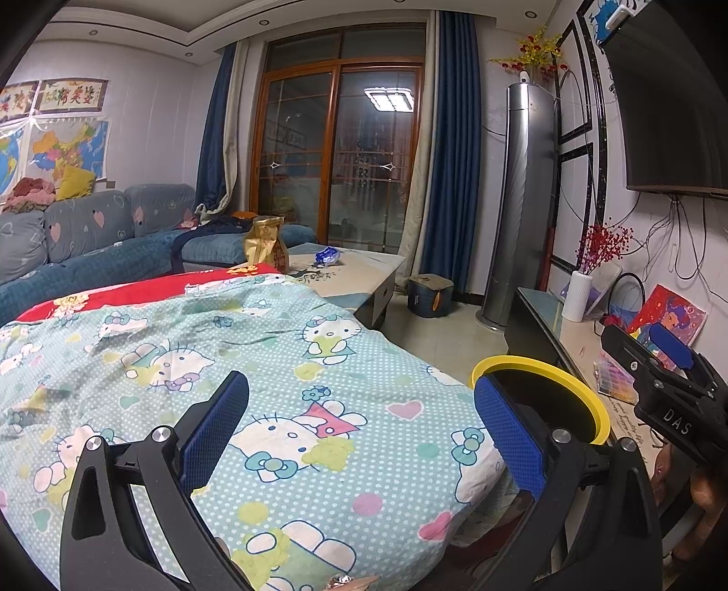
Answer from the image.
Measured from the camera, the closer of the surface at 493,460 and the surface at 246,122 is the surface at 493,460.
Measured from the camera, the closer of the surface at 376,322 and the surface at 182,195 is the surface at 376,322.
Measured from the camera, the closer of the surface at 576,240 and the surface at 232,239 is the surface at 576,240.
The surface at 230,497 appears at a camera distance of 0.15 m.
